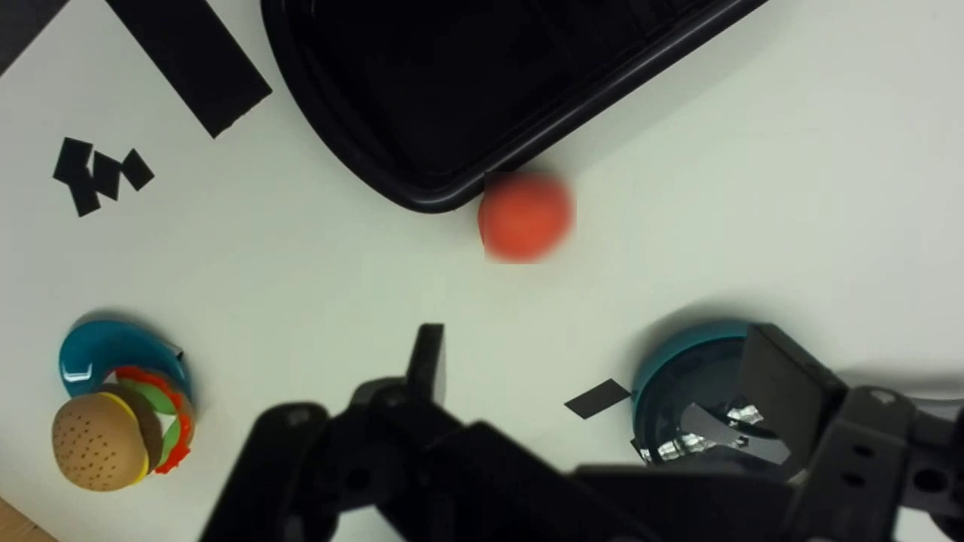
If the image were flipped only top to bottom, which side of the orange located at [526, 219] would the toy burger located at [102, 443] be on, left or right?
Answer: Left
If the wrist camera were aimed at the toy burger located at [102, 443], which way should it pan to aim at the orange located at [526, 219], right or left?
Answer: Right
